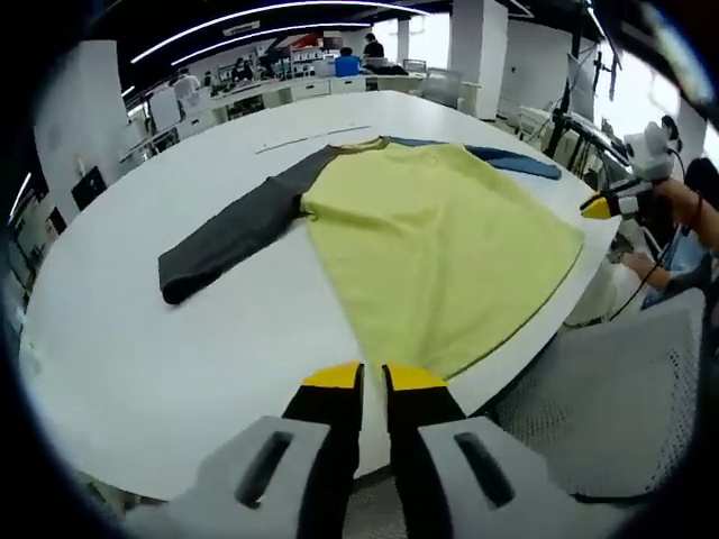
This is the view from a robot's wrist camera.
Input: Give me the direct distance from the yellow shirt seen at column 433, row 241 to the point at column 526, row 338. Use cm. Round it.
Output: roughly 14 cm
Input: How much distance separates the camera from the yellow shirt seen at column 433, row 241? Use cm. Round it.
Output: The depth is 25 cm.
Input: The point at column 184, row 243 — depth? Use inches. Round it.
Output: Around 10 in.
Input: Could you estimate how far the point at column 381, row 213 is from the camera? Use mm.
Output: About 275 mm from the camera.
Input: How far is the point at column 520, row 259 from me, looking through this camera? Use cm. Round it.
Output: Approximately 24 cm.
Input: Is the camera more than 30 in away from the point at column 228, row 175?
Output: No
